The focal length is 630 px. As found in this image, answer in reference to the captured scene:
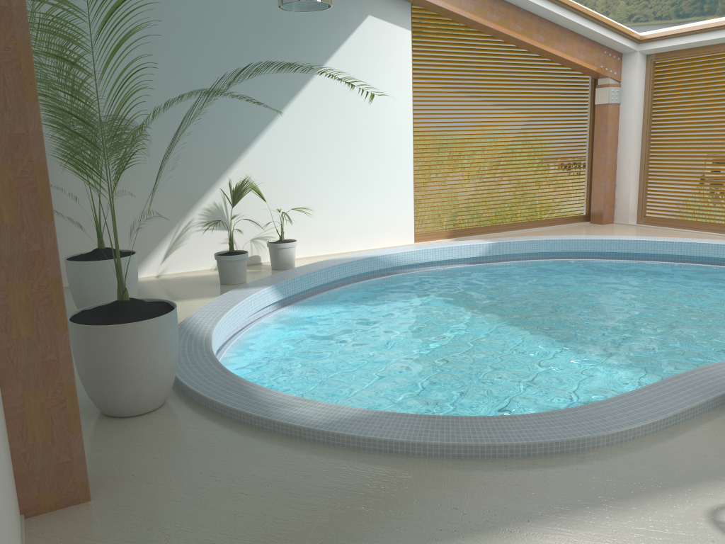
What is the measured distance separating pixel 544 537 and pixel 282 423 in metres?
1.60

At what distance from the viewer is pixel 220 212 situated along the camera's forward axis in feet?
27.9

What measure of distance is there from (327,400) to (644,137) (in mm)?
9120

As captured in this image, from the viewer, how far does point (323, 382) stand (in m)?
5.14

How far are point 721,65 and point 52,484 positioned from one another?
11204 millimetres

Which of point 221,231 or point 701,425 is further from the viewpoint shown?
point 221,231

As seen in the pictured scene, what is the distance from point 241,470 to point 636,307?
5.35m

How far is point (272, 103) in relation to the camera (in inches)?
339

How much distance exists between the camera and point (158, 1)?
7701 mm

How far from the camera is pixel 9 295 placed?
2723mm

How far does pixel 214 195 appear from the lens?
843cm

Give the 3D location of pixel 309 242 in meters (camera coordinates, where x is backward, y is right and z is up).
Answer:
(-9.22, -0.77, 0.43)

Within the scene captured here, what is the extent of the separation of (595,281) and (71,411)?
7053 millimetres

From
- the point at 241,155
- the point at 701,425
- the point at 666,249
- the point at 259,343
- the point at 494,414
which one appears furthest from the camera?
the point at 666,249

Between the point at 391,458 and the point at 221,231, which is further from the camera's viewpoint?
the point at 221,231

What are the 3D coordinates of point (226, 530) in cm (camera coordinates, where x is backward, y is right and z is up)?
(-277, -60, -114)

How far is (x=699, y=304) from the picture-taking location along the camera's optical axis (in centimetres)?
708

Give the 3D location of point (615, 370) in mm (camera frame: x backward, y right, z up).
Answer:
(-5210, 2100, -814)

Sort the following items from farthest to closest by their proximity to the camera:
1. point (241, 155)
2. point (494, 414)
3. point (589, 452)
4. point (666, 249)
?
point (666, 249), point (241, 155), point (494, 414), point (589, 452)

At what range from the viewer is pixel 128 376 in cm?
380

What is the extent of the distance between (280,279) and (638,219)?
7.45 m

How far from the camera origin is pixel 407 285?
849 cm
